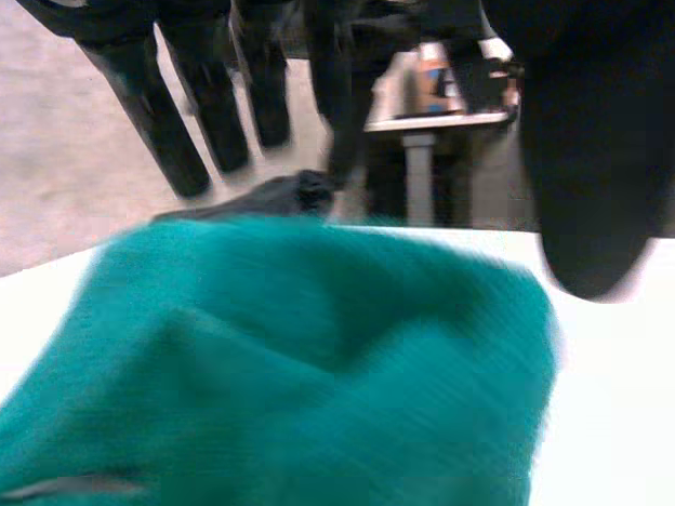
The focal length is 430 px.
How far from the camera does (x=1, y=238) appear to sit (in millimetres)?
647

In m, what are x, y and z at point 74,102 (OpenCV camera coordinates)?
(-0.461, -0.265, 0.736)

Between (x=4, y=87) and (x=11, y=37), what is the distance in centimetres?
7.7

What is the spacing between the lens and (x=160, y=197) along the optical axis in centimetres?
91.6

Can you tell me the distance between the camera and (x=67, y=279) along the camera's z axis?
59.9cm

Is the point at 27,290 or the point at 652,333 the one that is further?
the point at 27,290

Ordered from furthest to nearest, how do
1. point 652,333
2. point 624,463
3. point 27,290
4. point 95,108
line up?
point 95,108 → point 27,290 → point 652,333 → point 624,463

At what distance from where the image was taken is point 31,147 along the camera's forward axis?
0.678 metres

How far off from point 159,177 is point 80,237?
0.711ft

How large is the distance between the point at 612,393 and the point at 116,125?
87.5 centimetres

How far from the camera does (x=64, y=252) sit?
73.5 cm

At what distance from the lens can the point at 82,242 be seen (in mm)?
764

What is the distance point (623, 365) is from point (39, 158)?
835 millimetres

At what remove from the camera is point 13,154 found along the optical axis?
656 millimetres

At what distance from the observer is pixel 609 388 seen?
29.7cm

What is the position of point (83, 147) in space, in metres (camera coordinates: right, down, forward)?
(-0.456, -0.190, 0.756)

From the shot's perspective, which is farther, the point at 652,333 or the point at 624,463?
the point at 652,333
